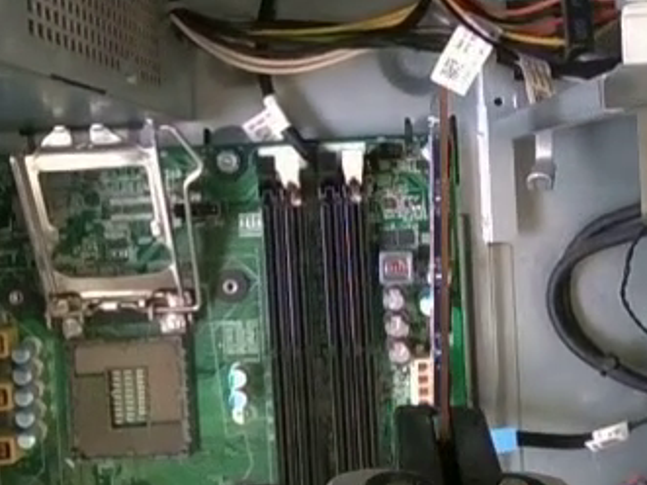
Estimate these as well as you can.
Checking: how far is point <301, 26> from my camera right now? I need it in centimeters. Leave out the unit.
27
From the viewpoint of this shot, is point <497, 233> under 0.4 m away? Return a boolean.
true
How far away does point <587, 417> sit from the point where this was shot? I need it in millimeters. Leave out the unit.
286
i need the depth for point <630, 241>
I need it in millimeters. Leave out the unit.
280
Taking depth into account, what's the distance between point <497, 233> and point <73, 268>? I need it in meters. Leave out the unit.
0.15
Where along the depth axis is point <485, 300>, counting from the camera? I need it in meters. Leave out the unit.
0.28
